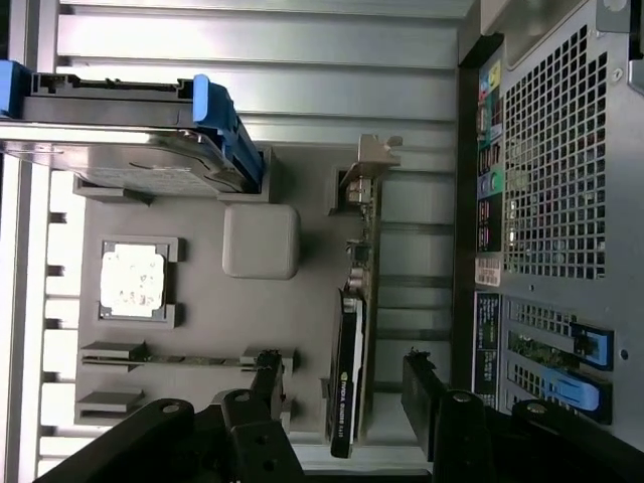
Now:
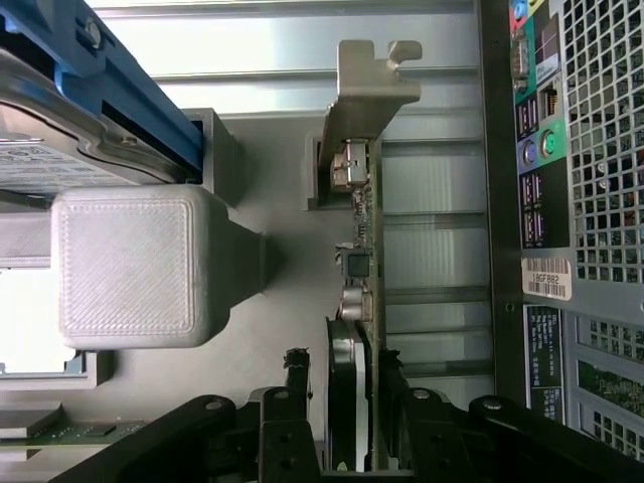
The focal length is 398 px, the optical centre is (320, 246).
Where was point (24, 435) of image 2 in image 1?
[127, 356]
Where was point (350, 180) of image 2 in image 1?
[360, 201]
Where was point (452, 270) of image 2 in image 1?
[428, 264]
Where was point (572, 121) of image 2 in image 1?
[507, 169]
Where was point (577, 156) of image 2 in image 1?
[510, 192]
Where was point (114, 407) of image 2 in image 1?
[181, 345]
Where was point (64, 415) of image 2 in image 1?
[146, 348]
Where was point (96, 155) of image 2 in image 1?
[210, 176]
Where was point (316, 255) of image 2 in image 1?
[331, 247]
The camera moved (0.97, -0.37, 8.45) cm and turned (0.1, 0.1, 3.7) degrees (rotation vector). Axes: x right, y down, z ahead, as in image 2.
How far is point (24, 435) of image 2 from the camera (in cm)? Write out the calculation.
In image 1: (127, 356)
Lens distortion: small
Corrected for the turn = (127, 356) rotated by (-0.1, -0.1, -3.7) degrees = (134, 369)
Shift in x = 134 − 24 = 110 px
Pixels from centre = 134 − 320 = -186 px
Depth = (focal length × move right − pixels from centre × move ahead) / shift = (398 × 0.97 − (-186) × 8.45) / 110 = (386.06 − (-1571.7)) / 110 = 1957.76 / 110 = 17.8 cm
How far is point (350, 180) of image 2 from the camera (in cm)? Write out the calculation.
In image 1: (360, 201)
Lens distortion: small
Corrected for the turn = (360, 201) rotated by (-0.1, -0.1, -3.7) degrees = (356, 199)
Shift in y = 199 − 180 = 19 px
Pixels from centre = 199 − 246 = -47 px
Depth = (focal length × move down − pixels from centre × move ahead) / shift = (398 × (-0.37) − (-47) × 8.45) / 19 = (-147.26 − (-397.15)) / 19 = 249.89 / 19 = 13.2 cm
